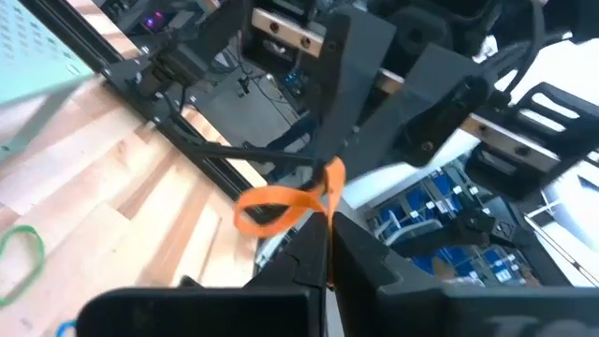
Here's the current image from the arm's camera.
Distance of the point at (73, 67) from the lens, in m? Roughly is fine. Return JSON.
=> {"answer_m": 0.29}
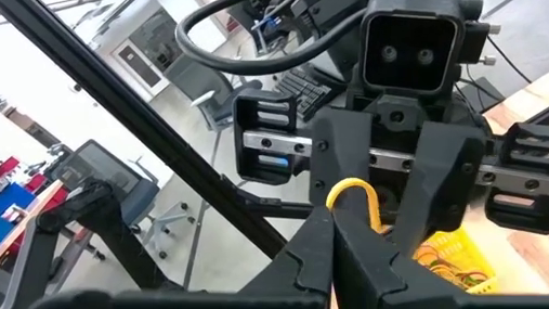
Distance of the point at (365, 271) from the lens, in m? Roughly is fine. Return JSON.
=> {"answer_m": 0.07}
